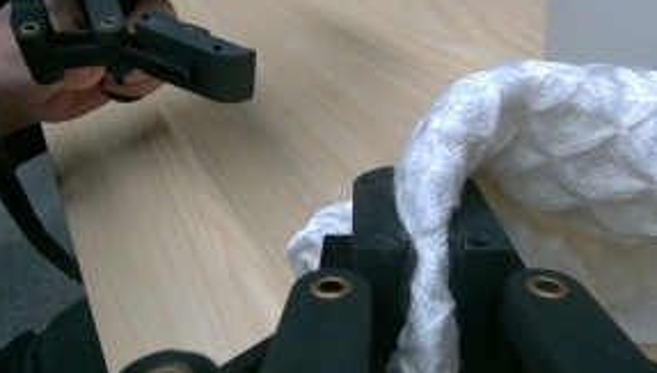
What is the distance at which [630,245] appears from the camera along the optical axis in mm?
117

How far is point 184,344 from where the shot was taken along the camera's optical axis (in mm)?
204

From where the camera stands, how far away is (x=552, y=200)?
0.11m

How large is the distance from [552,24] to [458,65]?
0.349ft

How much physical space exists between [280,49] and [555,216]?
9.90 inches

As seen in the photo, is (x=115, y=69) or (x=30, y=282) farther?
(x=30, y=282)

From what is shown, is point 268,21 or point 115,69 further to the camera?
point 268,21

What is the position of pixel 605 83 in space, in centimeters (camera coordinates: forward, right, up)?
(9.6, 5.6, 2.1)

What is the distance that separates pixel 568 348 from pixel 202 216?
212 millimetres

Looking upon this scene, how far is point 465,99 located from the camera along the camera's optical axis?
0.09 meters

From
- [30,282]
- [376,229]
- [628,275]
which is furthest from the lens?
[30,282]

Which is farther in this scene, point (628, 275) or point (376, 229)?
point (628, 275)

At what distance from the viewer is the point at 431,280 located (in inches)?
3.17

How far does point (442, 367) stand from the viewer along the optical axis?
3.00 inches

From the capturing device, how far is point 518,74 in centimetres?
9.4

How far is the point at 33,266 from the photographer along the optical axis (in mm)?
1266

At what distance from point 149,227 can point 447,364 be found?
0.681 ft

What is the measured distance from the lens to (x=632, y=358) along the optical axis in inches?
2.14

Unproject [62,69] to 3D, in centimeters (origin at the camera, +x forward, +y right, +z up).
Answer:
(17.0, -8.8, 3.9)

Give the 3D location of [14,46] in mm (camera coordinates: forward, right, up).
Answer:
(224, -136, 61)

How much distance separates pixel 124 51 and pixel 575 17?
14.5 cm

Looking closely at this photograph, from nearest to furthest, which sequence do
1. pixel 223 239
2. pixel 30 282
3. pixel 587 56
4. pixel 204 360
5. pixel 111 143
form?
pixel 204 360 < pixel 587 56 < pixel 223 239 < pixel 111 143 < pixel 30 282

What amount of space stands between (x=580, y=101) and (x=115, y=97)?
0.769 ft
